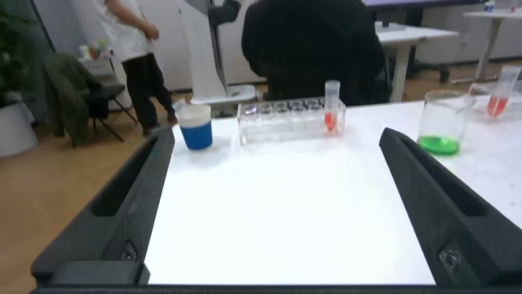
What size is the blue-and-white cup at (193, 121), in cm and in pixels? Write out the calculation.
Real size ≈ 10.6 cm
Edge pixels: (193, 104), (195, 150)
Size in the image = sqrt((195 - 193)^2 + (150 - 104)^2) = 46 px
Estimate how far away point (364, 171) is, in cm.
48.2
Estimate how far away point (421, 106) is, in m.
0.71
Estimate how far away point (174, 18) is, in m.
3.18
